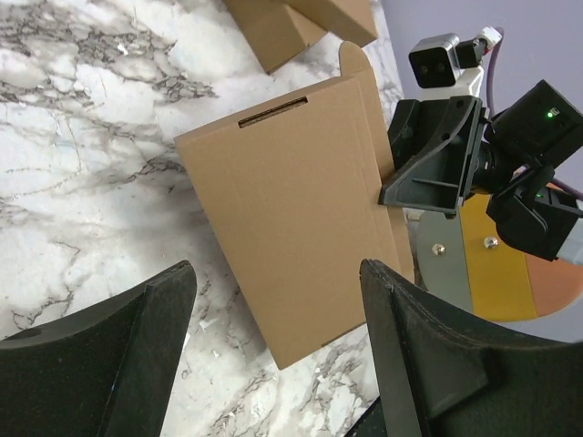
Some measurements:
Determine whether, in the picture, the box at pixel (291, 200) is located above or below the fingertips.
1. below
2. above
2.
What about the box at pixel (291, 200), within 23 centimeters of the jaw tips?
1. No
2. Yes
2.
